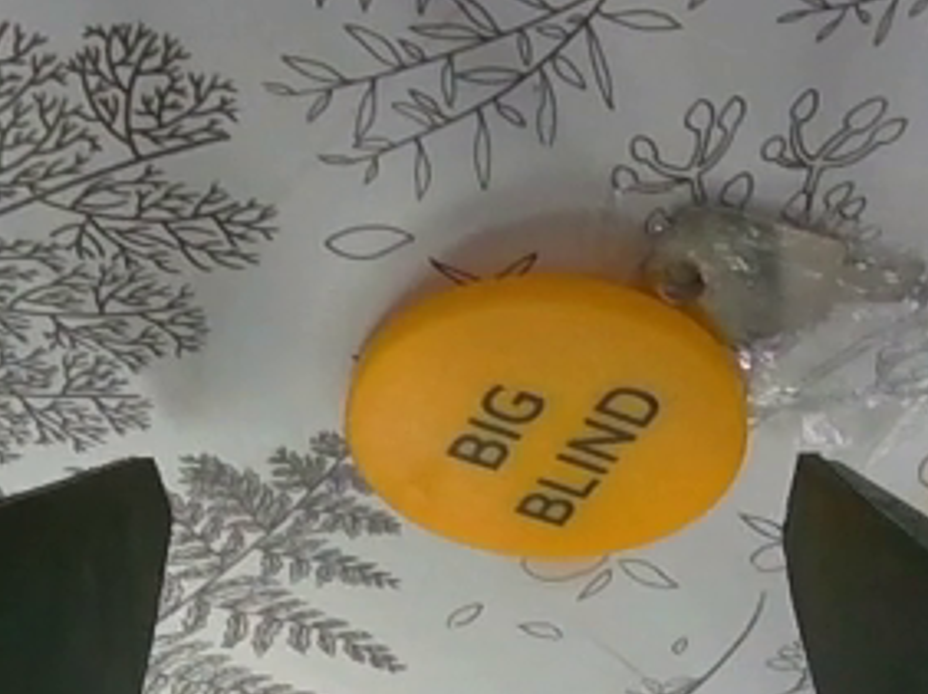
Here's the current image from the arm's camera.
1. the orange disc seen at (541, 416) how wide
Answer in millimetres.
48
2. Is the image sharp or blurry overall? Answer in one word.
Blurry
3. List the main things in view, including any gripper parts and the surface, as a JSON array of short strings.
["orange big blind button", "crumpled clear plastic", "white surface with black plant drawings", "two dark gripper fingers"]
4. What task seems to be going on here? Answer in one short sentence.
A gripper seems to be lining up to pick up a poker button.
